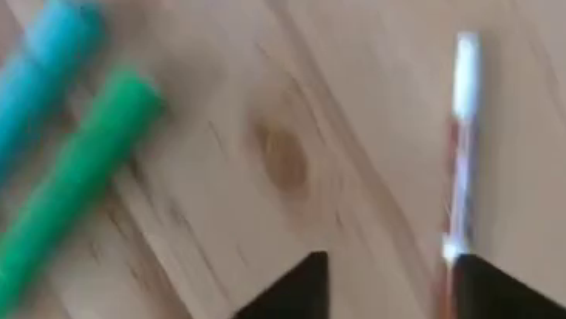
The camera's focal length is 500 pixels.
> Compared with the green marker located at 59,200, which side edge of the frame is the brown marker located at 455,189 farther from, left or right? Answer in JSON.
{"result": "left"}
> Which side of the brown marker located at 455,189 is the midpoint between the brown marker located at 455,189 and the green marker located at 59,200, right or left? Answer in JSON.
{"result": "left"}
